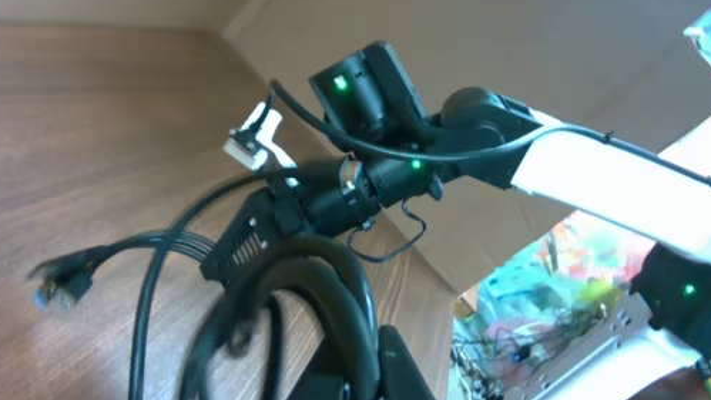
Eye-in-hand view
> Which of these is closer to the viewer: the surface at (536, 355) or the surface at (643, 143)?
surface at (643, 143)
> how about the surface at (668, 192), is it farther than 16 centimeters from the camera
Yes.
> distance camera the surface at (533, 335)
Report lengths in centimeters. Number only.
246.6
